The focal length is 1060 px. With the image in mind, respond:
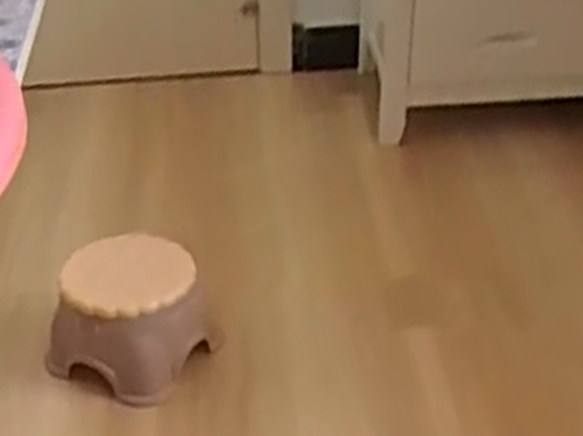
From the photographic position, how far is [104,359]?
1.389m

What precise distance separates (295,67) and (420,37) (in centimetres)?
35.5

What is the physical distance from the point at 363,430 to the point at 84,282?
0.424 m

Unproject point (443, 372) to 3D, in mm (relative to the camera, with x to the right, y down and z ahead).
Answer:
(211, 219, 1528)

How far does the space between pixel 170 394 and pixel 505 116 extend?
0.939m

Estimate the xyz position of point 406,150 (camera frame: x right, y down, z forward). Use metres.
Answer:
(0.204, -0.120, 2.001)

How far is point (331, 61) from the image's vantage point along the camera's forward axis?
7.389 ft

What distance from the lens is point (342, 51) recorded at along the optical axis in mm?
2253

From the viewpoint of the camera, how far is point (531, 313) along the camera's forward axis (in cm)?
164.9

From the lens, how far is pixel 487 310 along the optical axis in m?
1.650

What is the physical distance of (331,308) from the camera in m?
1.619

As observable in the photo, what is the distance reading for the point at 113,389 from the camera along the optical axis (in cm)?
140.1

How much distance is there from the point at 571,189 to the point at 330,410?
27.33 inches

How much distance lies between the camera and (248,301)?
161.5 centimetres

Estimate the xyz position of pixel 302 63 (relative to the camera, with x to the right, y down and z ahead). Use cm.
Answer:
(1.9, -31.1, 222.0)

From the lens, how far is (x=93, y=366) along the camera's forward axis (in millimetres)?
1392

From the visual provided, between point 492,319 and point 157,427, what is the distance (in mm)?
538

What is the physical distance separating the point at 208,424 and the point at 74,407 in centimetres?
18.3
